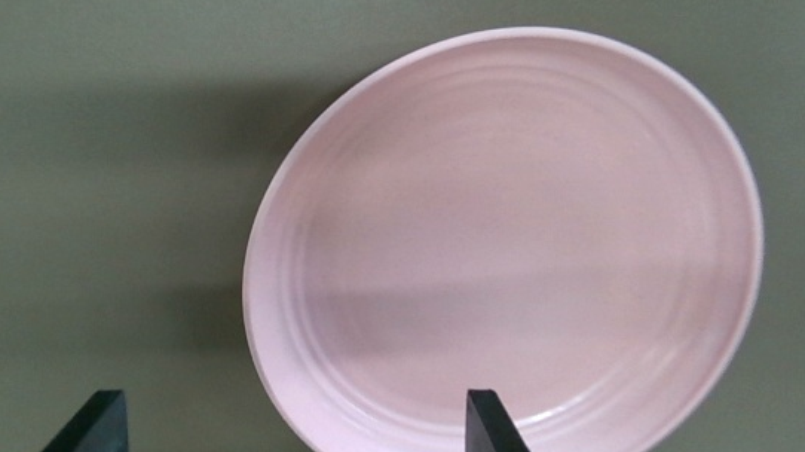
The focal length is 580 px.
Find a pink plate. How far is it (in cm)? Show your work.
Position in the image: (508, 260)
Endpoints: (245, 322), (759, 203)
Size in pixels = sqrt((759 - 245)**2 + (322 - 203)**2) = 528 px
True size ~ 19.5 cm
Distance = focal length * true size / size in pixels = 580 * 19.5 / 528 = 21.4 cm
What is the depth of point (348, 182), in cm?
22.1
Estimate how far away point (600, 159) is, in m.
0.224
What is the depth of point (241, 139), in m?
0.220
